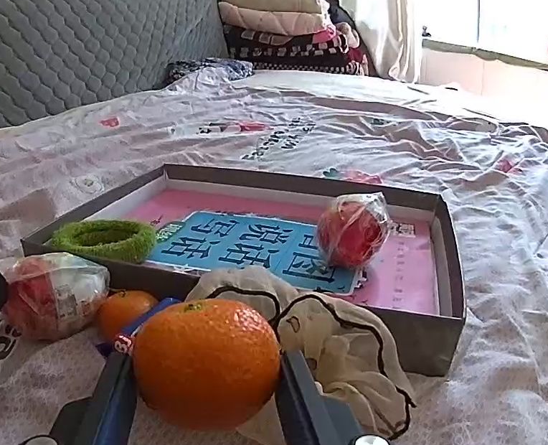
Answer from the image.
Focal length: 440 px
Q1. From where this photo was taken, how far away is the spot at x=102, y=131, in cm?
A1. Approx. 68.9 cm

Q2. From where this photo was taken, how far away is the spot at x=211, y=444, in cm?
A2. Approx. 17.7 cm

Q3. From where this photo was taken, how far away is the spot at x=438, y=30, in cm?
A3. Approx. 297.7 cm

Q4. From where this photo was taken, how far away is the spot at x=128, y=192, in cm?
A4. Approx. 42.6 cm

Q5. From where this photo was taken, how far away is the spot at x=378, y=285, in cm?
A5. Approx. 30.6 cm

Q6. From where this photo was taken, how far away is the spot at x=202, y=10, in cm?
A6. Approx. 170.9 cm

